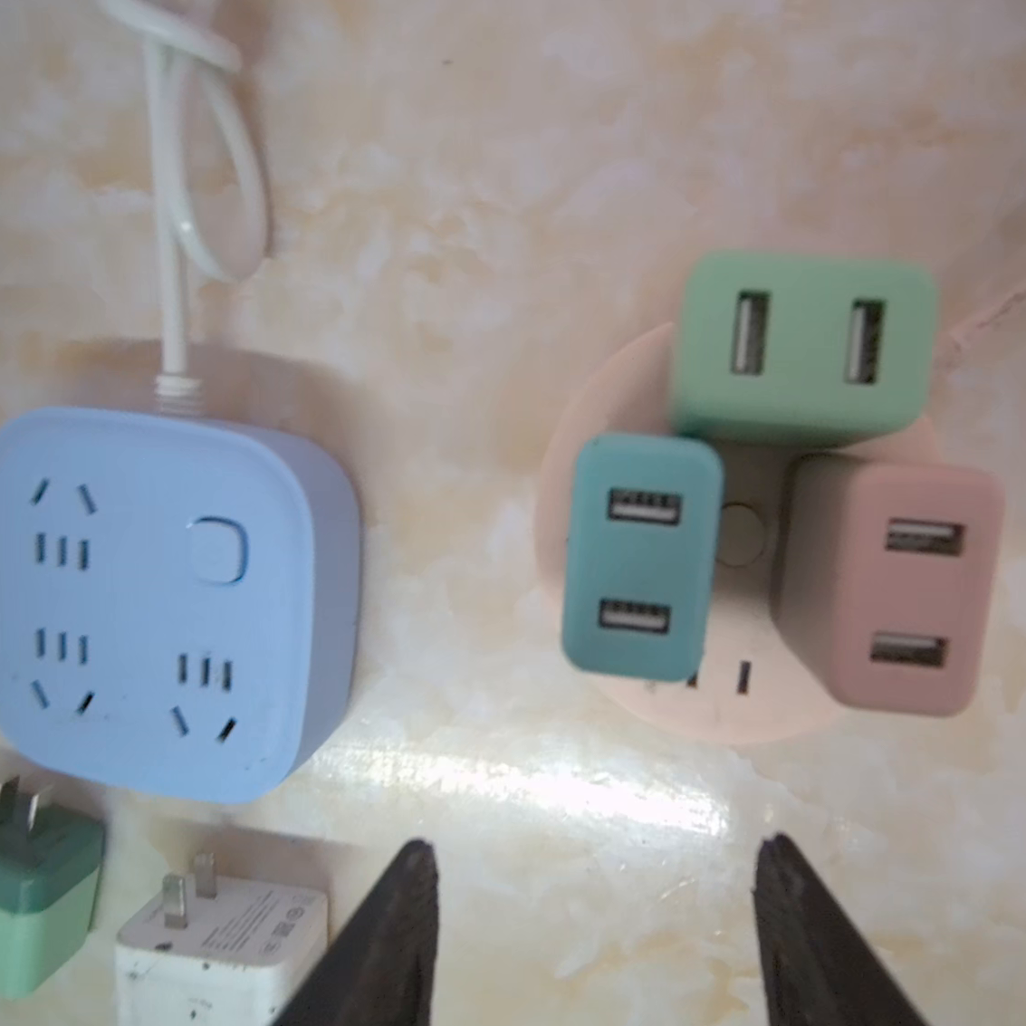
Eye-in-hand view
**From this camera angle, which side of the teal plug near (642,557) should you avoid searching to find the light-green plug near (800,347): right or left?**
left

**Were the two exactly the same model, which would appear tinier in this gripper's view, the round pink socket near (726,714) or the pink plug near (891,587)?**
the round pink socket

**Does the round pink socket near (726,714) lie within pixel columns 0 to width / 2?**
no

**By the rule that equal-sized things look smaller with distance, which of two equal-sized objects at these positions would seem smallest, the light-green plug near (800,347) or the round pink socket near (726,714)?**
the round pink socket

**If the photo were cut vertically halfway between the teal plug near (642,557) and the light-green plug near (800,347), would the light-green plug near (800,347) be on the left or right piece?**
right

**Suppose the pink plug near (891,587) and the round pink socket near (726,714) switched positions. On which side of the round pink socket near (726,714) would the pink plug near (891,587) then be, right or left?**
left

